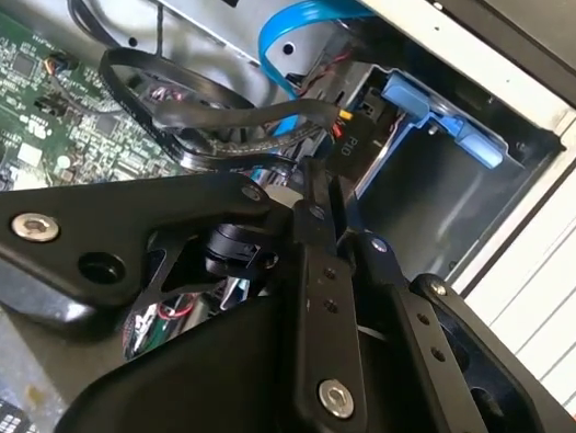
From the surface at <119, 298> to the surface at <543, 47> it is 13 cm.
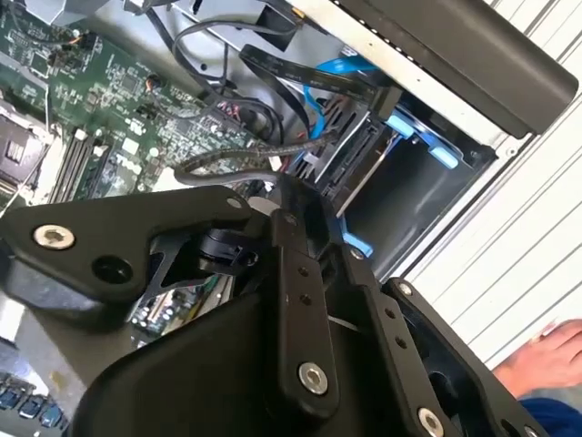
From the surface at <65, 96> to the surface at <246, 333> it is 35 cm.
